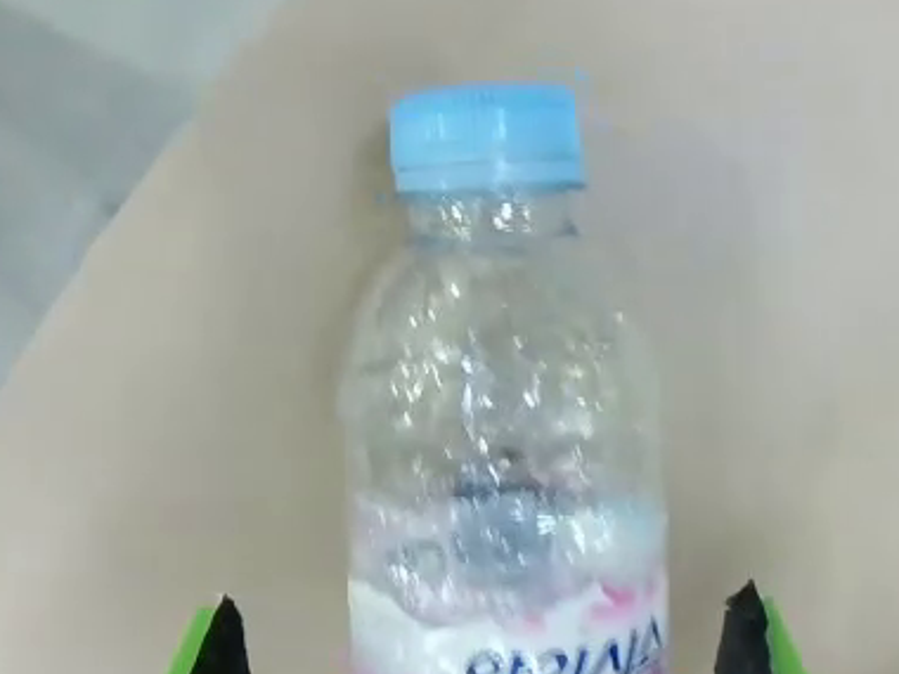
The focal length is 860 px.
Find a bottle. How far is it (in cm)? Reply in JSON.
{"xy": [500, 405], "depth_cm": 12.6}
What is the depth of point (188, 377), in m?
0.179
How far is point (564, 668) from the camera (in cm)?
13.0
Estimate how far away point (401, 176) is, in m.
0.129
